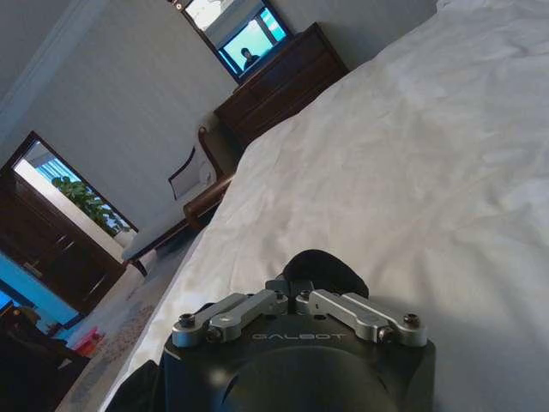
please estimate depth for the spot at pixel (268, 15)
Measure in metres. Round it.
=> 3.0 m
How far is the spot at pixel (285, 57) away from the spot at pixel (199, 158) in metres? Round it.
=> 1.3 m
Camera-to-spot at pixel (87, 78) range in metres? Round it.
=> 3.5 m
